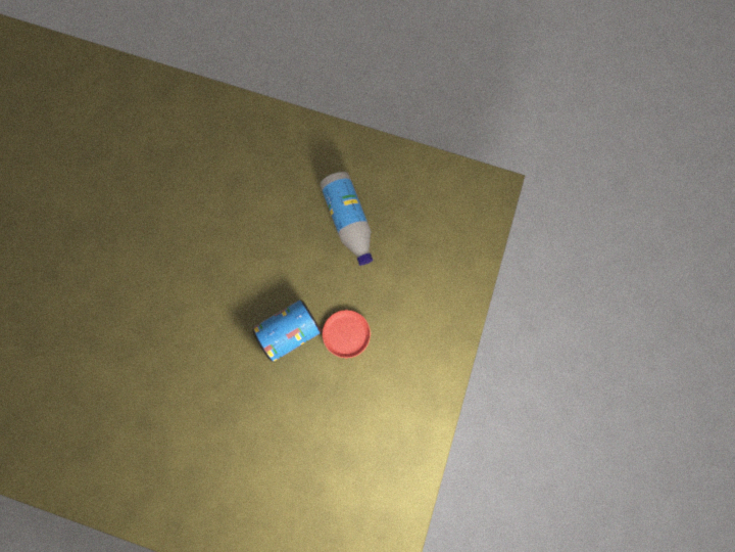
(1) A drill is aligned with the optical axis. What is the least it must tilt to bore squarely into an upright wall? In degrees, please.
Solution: 76
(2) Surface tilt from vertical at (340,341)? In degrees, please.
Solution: 90
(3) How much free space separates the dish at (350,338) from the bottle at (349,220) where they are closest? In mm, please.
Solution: 91
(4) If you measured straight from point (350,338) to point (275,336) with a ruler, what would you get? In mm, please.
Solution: 154
